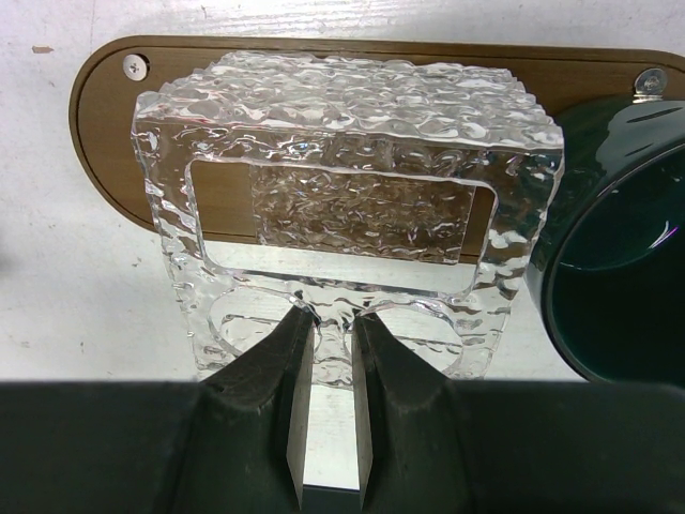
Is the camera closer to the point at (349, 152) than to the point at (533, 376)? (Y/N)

Y.

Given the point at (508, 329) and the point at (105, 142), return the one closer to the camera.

point at (105, 142)

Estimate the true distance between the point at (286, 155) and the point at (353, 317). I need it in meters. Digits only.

0.054

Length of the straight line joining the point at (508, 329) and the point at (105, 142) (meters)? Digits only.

0.251

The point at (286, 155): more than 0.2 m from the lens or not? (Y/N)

N.

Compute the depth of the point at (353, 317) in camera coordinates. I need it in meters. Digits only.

0.126

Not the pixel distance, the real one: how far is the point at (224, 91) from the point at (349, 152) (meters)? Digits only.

0.041

